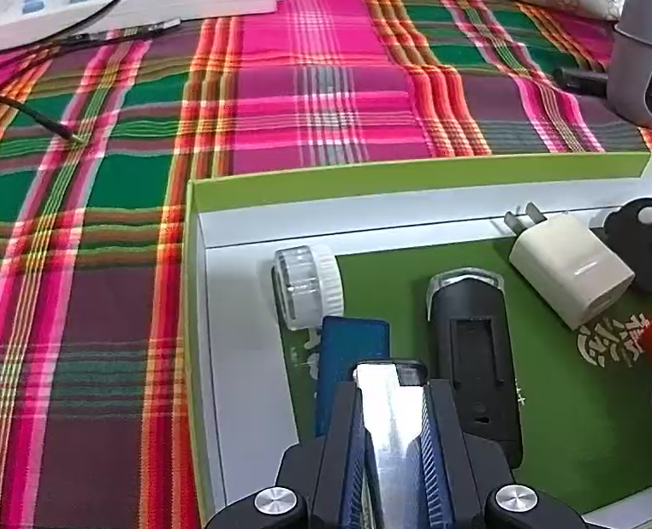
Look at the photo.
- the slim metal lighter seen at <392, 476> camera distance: 107 millimeters.
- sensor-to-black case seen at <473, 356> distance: 151 millimeters.
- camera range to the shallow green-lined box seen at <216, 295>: 190 millimeters.
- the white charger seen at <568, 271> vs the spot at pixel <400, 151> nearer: The white charger seen at <568, 271>.
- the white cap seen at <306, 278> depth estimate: 165 millimeters.
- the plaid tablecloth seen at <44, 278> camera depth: 193 millimeters.
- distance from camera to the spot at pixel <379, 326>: 164 millimeters.
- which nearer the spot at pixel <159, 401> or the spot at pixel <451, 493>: The spot at pixel <451, 493>.
